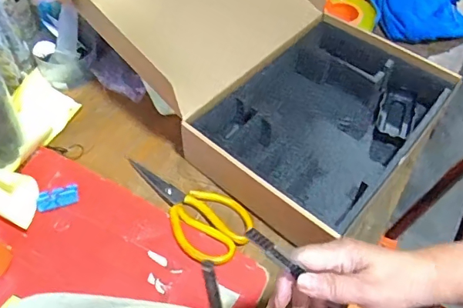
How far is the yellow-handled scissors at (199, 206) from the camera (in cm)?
61.4
